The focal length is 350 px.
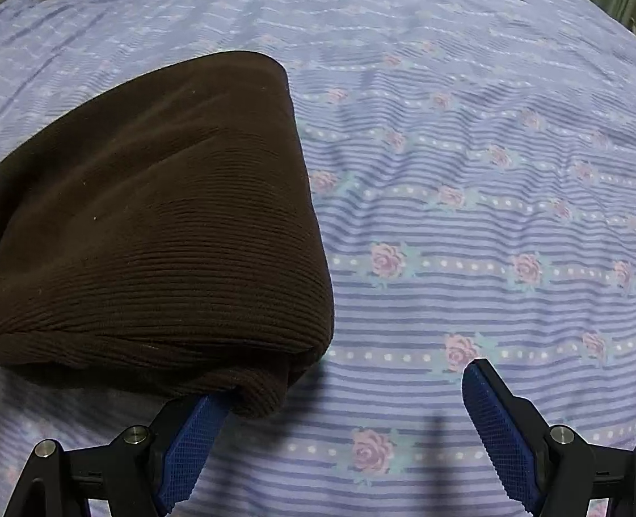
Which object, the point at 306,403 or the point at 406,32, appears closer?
the point at 306,403

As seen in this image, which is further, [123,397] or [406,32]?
[406,32]

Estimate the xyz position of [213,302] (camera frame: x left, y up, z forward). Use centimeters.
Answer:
(2.7, -1.1, 8.7)

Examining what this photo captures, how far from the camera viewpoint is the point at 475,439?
0.14m

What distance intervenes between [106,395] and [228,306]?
0.14 metres

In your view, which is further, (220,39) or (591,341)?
(220,39)

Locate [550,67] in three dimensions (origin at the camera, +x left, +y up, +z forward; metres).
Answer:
(-0.267, 0.229, 0.298)

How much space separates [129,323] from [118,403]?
0.378ft

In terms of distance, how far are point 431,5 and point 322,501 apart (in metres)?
0.55

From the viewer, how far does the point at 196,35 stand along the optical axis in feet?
1.21

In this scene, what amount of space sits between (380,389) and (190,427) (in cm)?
10.3

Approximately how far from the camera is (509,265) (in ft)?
0.59

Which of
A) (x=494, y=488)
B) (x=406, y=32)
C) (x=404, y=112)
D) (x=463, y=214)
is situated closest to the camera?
(x=494, y=488)

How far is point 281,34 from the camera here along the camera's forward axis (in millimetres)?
339

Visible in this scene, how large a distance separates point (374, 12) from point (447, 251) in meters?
0.36

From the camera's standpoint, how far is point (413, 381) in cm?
15.5

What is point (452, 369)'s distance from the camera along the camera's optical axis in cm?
15.5

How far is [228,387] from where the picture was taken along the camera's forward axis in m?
0.09

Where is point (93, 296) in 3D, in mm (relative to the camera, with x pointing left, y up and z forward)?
(67, -11, 88)

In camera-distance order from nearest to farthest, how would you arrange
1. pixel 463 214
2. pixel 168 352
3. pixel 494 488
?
1. pixel 168 352
2. pixel 494 488
3. pixel 463 214

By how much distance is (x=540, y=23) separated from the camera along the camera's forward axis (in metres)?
0.37

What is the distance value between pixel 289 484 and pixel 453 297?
0.13 meters

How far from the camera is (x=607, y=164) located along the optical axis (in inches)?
8.66
